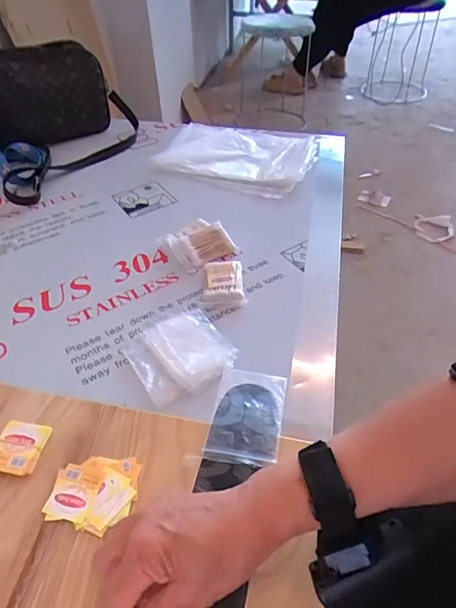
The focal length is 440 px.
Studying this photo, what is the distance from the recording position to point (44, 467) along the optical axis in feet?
1.278

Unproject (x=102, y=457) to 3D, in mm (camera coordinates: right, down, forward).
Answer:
(-112, 137, 393)

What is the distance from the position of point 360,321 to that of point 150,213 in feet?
2.164

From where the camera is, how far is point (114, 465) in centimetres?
38.8

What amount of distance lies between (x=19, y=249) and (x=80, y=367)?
279 mm

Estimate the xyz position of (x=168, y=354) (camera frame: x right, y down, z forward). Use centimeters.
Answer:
(-7.2, 6.1, 53.4)

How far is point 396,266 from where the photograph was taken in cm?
139.3

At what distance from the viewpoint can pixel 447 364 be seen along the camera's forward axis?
1100 mm

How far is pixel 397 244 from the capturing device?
58.14 inches

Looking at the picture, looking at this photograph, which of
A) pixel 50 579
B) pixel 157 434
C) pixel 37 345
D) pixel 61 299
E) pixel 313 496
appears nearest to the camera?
pixel 313 496

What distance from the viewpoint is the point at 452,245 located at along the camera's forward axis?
1.432 m

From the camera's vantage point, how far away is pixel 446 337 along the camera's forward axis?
1164mm

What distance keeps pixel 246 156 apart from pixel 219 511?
2.530ft

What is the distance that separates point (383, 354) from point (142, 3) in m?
1.217

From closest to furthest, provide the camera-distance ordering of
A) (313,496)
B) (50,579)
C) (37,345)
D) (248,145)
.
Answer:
1. (313,496)
2. (50,579)
3. (37,345)
4. (248,145)

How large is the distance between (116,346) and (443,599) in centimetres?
41.6

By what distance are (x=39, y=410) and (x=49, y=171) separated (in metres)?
0.561

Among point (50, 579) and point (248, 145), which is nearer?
point (50, 579)

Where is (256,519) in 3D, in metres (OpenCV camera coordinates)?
(0.018, 0.136, 0.279)

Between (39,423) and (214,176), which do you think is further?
(214,176)

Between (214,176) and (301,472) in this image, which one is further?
(214,176)

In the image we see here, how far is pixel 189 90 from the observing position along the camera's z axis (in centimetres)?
202.7

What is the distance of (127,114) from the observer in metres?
1.020
